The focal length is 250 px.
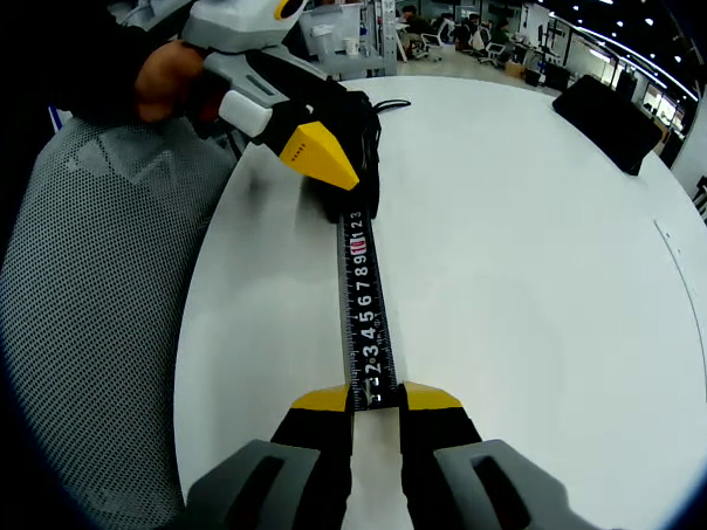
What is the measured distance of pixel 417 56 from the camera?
108.26 inches

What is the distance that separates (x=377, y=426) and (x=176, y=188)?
269mm

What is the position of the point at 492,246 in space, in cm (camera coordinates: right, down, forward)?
(10.2, -1.4, 16.3)

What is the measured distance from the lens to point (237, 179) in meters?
0.252

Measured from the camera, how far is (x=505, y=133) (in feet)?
0.825

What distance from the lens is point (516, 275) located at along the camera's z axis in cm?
14.8

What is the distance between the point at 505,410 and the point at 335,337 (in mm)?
112

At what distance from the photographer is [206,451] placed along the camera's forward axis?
10.8cm

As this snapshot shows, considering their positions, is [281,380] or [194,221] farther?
[194,221]

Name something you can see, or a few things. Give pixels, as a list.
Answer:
- grey mesh chair (97, 309)

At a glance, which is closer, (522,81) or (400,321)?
(400,321)

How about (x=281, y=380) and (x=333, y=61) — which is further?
(x=333, y=61)

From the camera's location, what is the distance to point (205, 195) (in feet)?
0.768

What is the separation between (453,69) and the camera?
2.414 metres

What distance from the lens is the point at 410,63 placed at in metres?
2.599

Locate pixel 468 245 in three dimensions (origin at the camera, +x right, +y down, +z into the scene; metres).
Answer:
(0.083, -0.015, 0.167)

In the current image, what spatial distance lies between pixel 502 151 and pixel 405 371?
25.9 cm

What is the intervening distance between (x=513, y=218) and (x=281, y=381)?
0.212m
